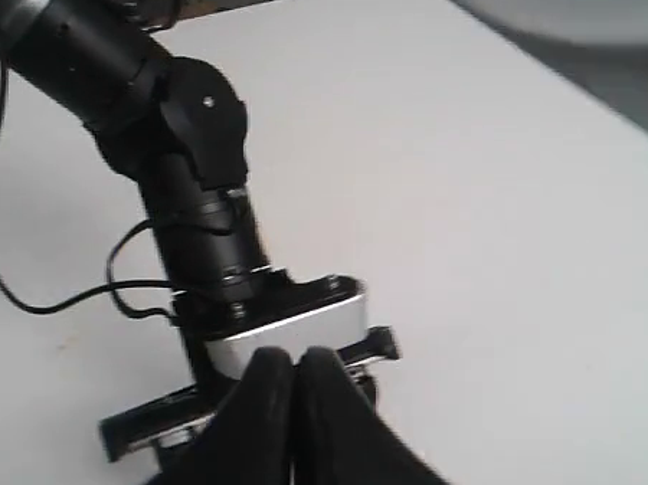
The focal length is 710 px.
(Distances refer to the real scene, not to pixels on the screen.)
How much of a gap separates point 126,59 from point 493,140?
43.6 cm

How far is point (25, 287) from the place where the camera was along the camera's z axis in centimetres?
58.3

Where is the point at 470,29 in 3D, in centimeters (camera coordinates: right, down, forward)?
(17.6, -25.7, 87.2)

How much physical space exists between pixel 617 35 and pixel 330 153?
817 mm

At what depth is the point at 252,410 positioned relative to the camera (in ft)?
0.303

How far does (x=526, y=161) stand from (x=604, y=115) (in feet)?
0.357

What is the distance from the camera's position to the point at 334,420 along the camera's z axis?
0.090 metres

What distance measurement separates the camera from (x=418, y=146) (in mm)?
692

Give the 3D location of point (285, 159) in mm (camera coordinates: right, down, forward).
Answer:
(-37, -82, 693)

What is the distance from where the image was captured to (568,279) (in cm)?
54.1

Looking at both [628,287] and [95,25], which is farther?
[628,287]

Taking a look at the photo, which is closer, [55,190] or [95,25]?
[95,25]

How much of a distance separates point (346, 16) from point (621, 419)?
645mm

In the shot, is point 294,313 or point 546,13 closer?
point 294,313

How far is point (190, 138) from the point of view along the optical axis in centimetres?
34.2

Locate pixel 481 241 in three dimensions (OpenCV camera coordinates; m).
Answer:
(0.127, -0.001, 0.582)

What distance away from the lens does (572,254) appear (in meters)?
0.562

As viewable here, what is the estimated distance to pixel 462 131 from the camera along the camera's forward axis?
2.313 ft

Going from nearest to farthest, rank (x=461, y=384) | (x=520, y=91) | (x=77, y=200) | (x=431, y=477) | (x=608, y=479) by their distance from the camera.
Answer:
(x=431, y=477), (x=608, y=479), (x=461, y=384), (x=77, y=200), (x=520, y=91)

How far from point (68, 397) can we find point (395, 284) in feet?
0.835

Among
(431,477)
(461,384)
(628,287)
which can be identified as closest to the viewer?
(431,477)

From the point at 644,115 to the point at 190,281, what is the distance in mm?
1192

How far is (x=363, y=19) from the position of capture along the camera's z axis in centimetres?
91.7
